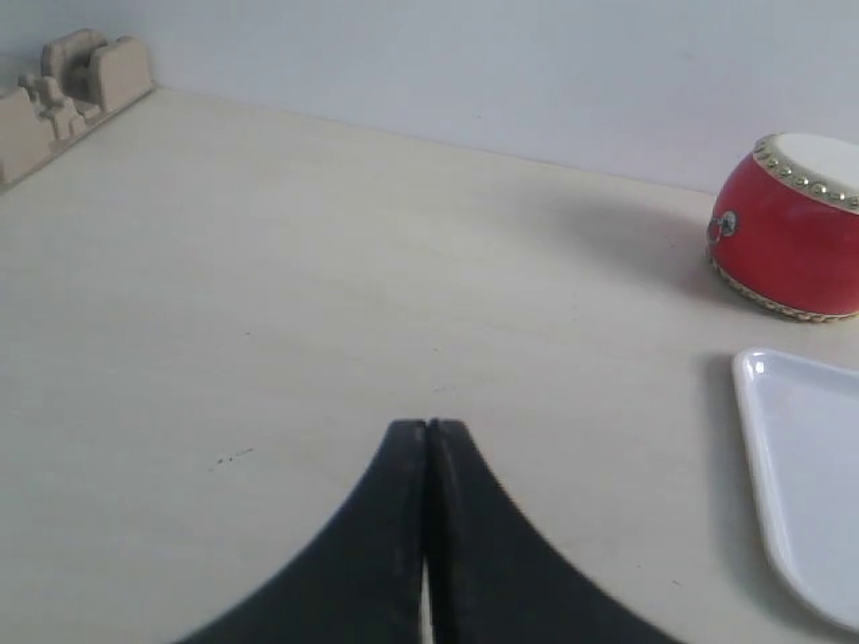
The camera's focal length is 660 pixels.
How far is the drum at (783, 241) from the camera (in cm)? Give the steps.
Actual size: about 13.8 cm
Endpoints: (783, 133), (783, 313)
Size in the image = 313 - 133 = 180 px
Distance from the camera = focal length * actual size / size in the image = 660 * 13.8 / 180 = 50.6 cm
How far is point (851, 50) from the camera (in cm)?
58.2
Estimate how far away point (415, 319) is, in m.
0.433
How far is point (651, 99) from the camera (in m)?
0.627
